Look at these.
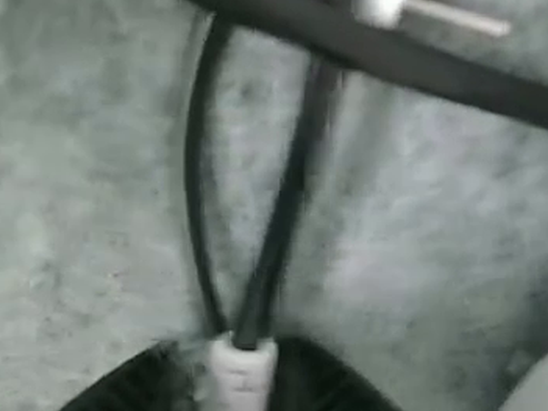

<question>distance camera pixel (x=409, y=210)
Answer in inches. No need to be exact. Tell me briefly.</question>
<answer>Roughly 5 in from the viewpoint.</answer>
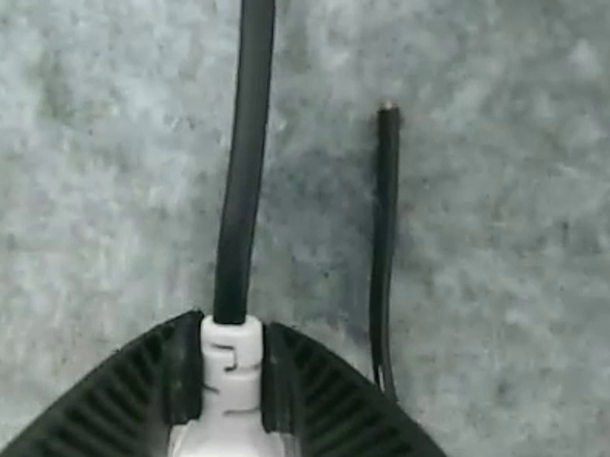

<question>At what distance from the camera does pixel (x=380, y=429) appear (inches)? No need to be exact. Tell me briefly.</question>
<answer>4 in from the camera.</answer>
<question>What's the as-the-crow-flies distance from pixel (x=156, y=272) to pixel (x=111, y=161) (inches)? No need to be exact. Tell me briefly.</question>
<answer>About 1 in.</answer>
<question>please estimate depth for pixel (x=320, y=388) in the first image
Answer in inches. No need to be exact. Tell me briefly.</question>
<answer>About 4 in from the camera.</answer>
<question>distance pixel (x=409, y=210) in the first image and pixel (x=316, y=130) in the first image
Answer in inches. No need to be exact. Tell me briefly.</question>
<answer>roughly 1 in</answer>
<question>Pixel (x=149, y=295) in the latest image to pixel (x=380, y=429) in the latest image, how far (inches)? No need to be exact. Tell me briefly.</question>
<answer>About 2 in.</answer>
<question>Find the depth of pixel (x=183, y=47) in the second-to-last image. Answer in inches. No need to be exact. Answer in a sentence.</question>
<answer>Its depth is about 4 in.</answer>
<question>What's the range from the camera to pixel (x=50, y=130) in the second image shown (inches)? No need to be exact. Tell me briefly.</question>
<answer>Close to 5 in.</answer>
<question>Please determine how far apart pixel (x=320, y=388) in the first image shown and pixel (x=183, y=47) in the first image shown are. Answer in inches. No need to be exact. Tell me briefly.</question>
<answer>Roughly 2 in.</answer>
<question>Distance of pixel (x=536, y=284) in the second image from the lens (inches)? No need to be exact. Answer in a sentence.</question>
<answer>Its depth is about 5 in.</answer>
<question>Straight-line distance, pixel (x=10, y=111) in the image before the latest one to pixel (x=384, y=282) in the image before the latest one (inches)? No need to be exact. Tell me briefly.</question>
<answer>Roughly 3 in in a straight line.</answer>
